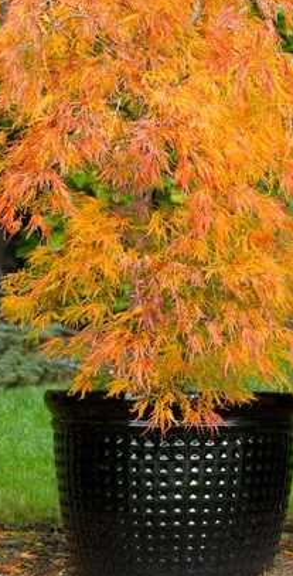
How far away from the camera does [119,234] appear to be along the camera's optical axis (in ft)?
11.5

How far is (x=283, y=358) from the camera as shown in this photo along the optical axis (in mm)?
3612

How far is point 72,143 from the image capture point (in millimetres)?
3378

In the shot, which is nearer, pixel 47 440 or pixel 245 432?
pixel 245 432

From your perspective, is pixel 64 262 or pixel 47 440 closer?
pixel 64 262

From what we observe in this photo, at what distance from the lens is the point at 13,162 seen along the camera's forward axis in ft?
11.8

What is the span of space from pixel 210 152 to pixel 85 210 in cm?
43

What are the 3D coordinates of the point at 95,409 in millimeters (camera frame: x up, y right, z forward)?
(-338, -142, 3574)

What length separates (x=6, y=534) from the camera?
172 inches

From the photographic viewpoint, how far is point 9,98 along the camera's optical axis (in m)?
3.62

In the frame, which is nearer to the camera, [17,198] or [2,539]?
[17,198]

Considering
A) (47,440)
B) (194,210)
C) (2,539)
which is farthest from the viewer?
(47,440)

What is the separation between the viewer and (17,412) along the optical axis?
6090mm

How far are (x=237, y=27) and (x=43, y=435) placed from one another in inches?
103

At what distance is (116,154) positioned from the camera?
3441 millimetres

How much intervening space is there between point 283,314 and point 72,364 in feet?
12.0

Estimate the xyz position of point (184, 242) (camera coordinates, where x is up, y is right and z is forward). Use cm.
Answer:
(12, 10, 341)

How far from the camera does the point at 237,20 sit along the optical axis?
11.6 feet

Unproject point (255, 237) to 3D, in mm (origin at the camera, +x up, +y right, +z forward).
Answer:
(141, 302, 3541)

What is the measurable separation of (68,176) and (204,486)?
945mm

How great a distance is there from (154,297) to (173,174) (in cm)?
36

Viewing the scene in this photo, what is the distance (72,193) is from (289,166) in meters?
0.62

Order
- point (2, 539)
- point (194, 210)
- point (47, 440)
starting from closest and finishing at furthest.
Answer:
point (194, 210) → point (2, 539) → point (47, 440)
